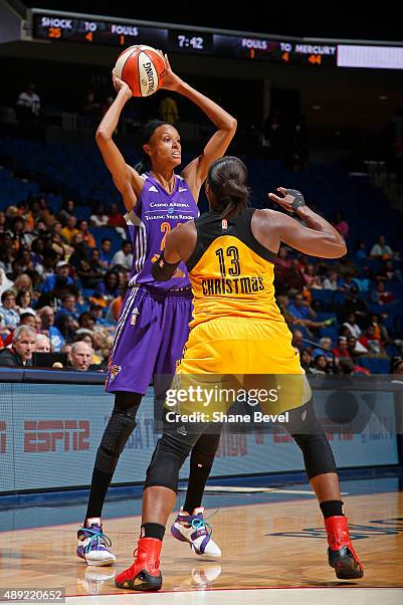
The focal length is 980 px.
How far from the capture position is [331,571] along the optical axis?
457cm

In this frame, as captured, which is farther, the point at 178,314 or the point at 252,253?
the point at 178,314

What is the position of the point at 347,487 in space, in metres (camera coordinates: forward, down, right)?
(9.44, 1.79, 1.41)

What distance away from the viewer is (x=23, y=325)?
9.63 m

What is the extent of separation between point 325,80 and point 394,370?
44.6 ft

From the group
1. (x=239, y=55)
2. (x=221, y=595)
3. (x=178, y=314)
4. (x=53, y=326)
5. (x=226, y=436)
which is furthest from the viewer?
(x=239, y=55)

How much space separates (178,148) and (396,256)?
16.9 metres

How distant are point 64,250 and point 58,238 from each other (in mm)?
408

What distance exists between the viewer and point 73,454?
837 centimetres

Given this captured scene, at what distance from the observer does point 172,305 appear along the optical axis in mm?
5246

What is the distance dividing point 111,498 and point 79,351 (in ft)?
6.07

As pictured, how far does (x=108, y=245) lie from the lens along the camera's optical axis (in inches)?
646

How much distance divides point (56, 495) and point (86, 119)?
47.4 ft

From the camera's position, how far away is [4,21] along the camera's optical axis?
1837cm

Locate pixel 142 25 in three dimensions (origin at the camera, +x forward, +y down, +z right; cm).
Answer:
(1923, -544, -117)

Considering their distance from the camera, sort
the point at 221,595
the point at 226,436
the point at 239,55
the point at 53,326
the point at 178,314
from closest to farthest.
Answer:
the point at 221,595, the point at 178,314, the point at 226,436, the point at 53,326, the point at 239,55

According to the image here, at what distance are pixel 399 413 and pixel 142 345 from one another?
23.3 ft

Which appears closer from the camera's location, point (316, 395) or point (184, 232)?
point (184, 232)

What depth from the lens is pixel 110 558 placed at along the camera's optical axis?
4.81 m

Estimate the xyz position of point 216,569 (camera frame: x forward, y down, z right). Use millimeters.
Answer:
(4708, 1284, 73)

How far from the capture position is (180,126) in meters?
22.7

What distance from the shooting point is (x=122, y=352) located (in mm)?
5121

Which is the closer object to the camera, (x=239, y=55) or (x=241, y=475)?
(x=241, y=475)
